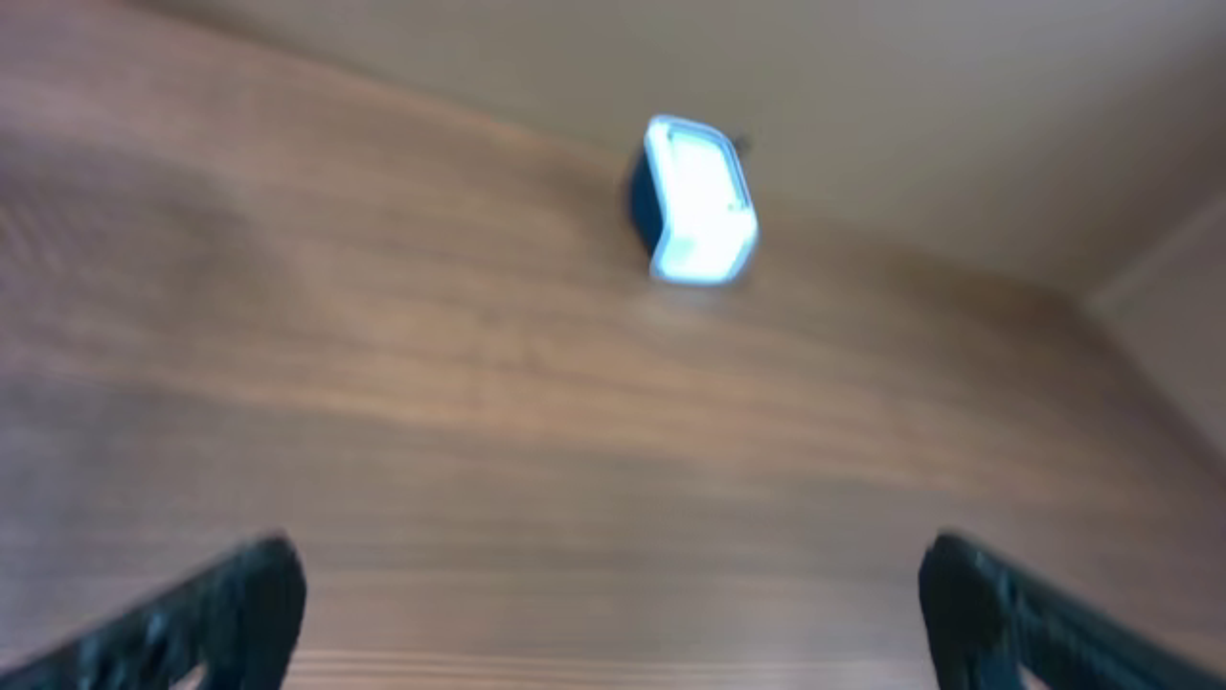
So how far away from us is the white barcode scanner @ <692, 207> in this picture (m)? 0.514 metres
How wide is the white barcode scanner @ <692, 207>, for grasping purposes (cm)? 10.2 centimetres
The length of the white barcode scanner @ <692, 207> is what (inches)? 6.0 inches
